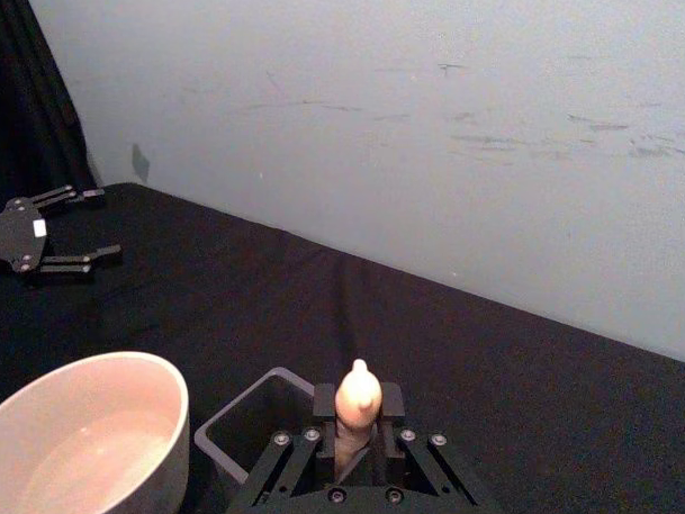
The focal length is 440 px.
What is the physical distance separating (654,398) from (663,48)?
0.24 meters

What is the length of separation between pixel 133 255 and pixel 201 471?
1.223 feet

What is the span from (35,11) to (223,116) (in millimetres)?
513

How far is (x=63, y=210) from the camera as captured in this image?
15.58 inches

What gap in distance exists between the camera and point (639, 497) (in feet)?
0.88

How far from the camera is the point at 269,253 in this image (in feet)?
1.83

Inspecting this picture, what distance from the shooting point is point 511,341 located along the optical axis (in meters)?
0.39

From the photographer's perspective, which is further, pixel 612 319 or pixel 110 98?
pixel 110 98

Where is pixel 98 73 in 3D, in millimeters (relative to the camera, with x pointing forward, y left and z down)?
(751, 421, -316)

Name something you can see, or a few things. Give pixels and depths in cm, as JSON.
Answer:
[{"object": "cream handle", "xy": [358, 402], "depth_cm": 14.4}]

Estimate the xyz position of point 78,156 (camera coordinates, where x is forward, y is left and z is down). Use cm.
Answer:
(91.1, 55.3, -20.9)

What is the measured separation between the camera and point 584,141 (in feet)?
1.10

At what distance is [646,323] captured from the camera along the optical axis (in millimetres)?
368

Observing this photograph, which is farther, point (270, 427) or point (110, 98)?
point (110, 98)

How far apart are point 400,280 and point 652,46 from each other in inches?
11.37

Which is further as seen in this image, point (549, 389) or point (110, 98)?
point (110, 98)

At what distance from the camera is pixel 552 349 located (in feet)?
1.24

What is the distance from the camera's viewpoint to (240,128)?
583 millimetres
